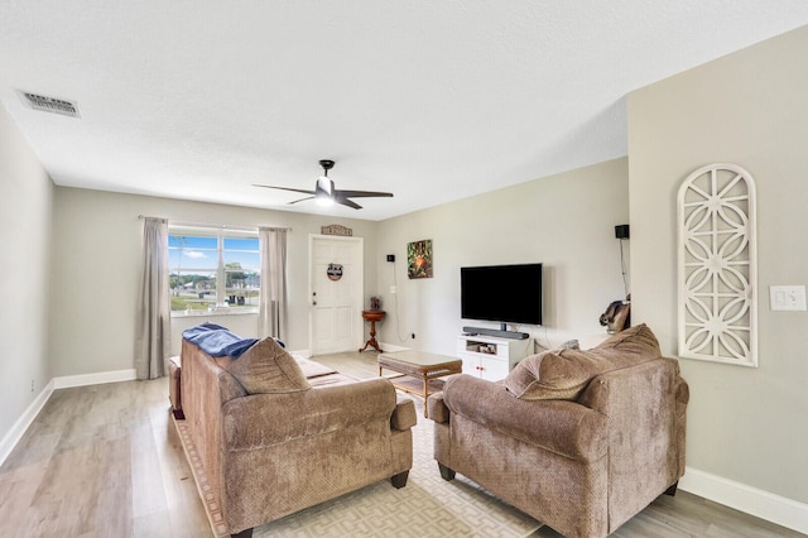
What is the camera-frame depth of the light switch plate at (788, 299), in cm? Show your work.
Opposite edges: (769, 302), (807, 302)
Physical size across the view ≈ 19.5 cm
Size in the image = 807 − 769 = 38 px
Focal length ≈ 380 px
Distance from the camera = focal length × physical size ÷ size in the image = 380 × 19.5 ÷ 38 = 195.0 cm
